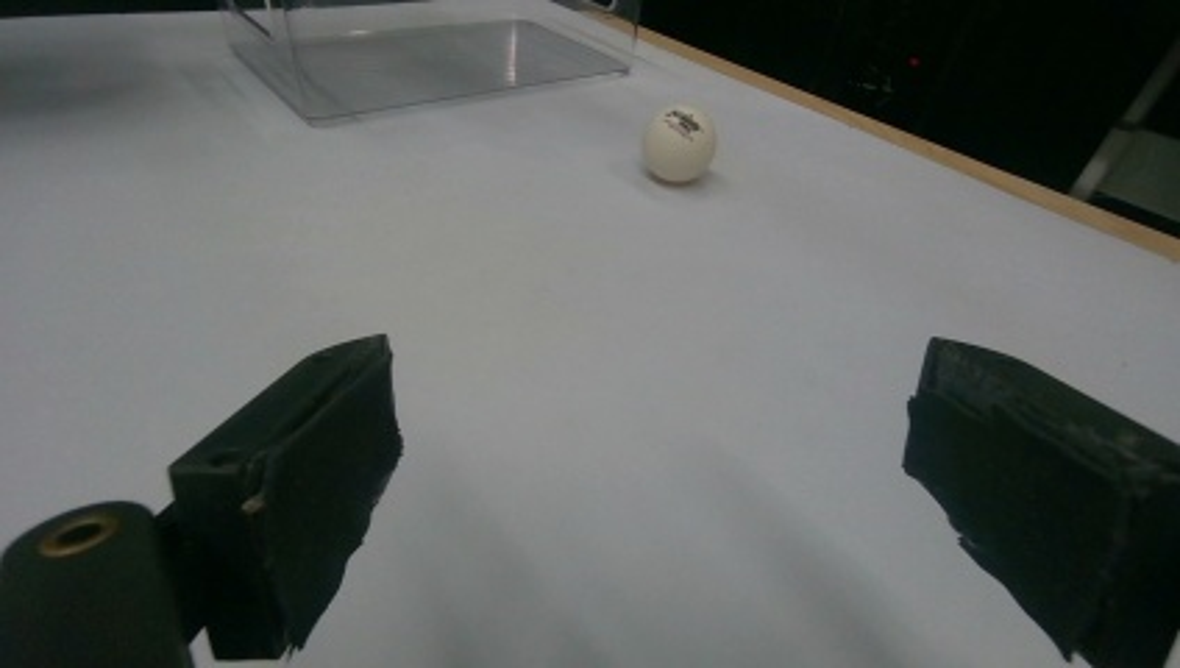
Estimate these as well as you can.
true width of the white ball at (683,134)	35 mm
